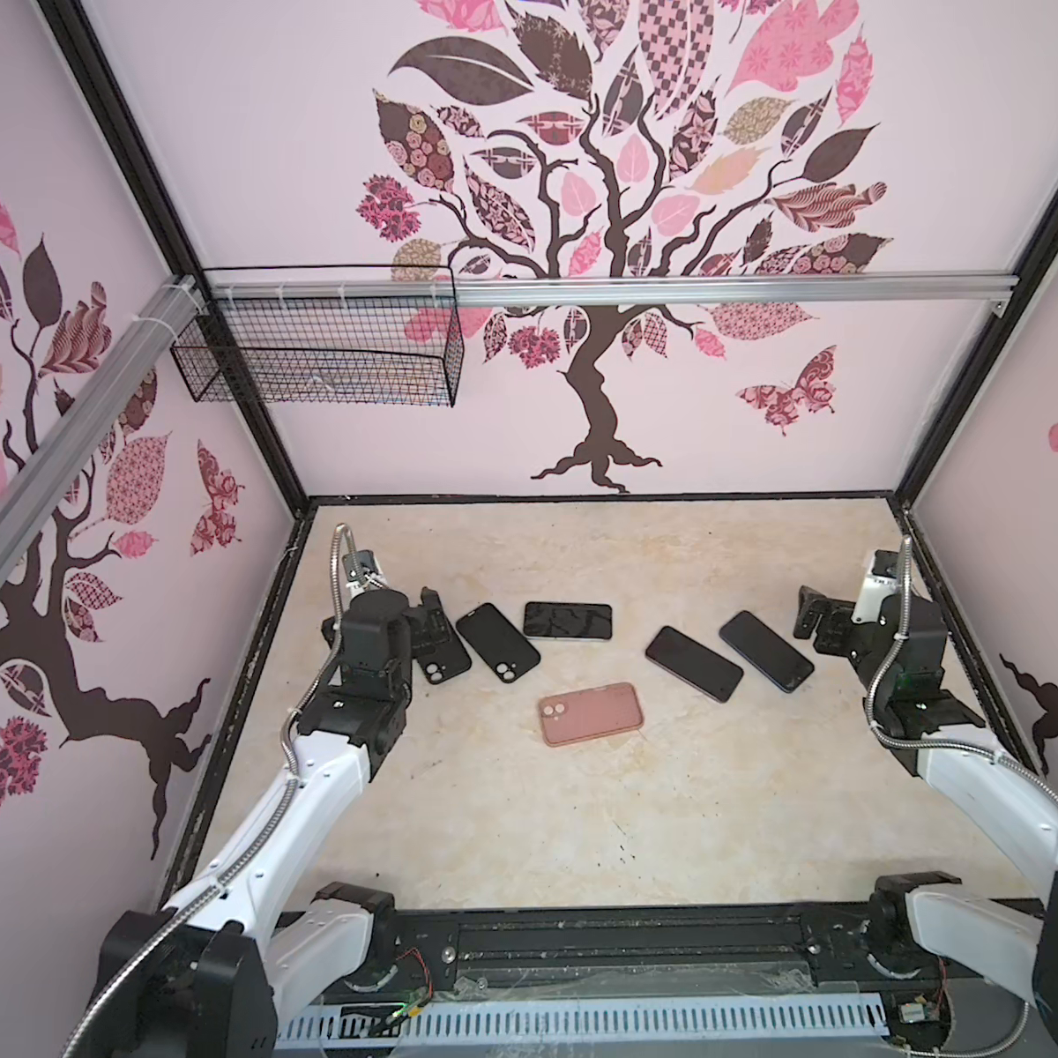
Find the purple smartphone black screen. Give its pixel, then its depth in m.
(708, 671), 0.997 m
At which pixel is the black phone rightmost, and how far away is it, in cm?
(744, 632), 103.6 cm
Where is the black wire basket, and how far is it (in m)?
(233, 348), 0.975 m
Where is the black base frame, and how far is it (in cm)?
(678, 956), 76.1 cm
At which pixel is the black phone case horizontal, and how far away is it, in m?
(600, 621), 1.060 m
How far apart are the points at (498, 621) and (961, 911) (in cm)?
70.8
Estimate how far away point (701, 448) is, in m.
1.216
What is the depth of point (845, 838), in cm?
84.1
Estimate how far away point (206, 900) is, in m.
0.420
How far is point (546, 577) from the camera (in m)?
1.128
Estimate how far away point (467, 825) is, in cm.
85.1
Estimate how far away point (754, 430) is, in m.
1.185
